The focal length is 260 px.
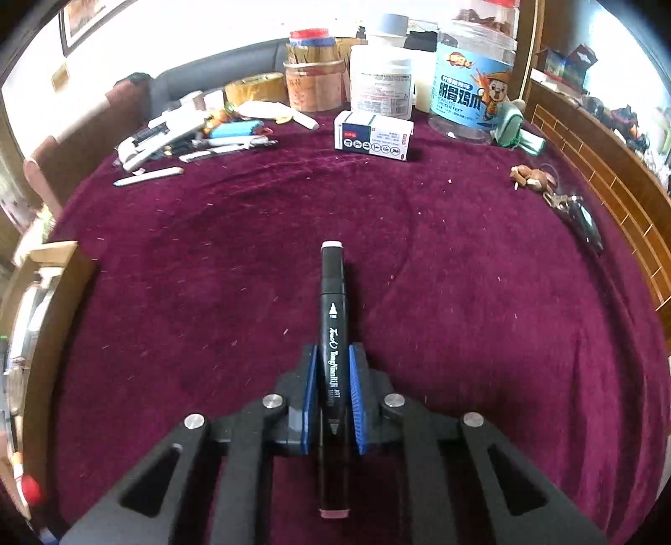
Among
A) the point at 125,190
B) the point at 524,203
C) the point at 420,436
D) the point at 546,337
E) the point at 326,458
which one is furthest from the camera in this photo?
the point at 125,190

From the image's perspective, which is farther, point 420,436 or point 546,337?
point 546,337

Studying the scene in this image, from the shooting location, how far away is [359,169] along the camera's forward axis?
0.225 meters

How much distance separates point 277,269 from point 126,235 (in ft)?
0.600

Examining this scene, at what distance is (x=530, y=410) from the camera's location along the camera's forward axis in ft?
0.344

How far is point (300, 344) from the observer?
0.138m

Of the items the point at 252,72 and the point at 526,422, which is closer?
the point at 526,422

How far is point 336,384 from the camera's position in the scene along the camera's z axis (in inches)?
4.04

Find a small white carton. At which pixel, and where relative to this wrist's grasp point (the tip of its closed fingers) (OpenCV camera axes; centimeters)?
(373, 136), offset (3.8, -17.8, 9.2)

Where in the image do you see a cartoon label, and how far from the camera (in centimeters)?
(474, 97), 20.6 centimeters

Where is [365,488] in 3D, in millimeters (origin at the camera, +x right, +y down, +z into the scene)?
(15, 100, 94)

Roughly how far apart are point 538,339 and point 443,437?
121 mm

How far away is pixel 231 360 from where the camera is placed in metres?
0.133

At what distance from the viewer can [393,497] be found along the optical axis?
0.295 feet

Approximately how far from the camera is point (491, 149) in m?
0.253

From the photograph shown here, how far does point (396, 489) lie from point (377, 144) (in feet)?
0.896

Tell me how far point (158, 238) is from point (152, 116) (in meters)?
1.524

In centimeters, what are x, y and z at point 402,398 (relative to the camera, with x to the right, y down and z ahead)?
(2.3, 3.9, 7.8)

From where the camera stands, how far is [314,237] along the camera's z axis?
0.180 m

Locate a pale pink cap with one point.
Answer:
(334,513)
